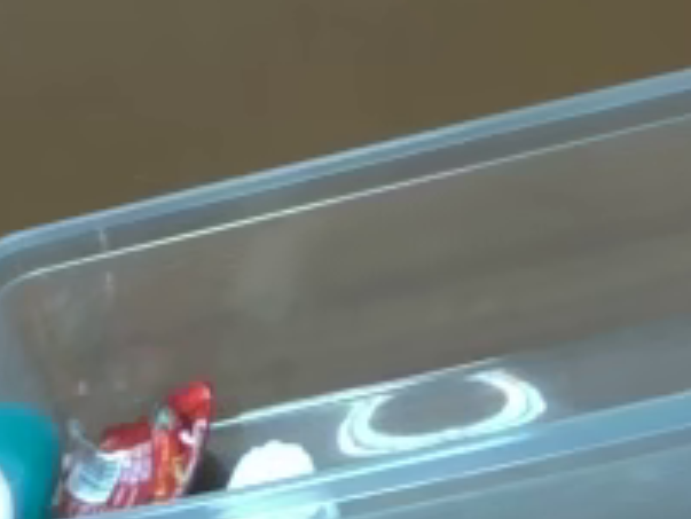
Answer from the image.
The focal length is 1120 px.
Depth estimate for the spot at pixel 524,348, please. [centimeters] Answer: ~45.9 centimeters
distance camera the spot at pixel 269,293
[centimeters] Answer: ~44.3 centimeters
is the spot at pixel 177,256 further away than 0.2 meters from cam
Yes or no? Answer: Yes
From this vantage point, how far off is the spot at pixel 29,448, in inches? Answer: ~15.9 inches
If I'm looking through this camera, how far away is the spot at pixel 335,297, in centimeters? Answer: ~44.7 centimeters
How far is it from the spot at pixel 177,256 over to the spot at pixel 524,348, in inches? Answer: ~5.7 inches
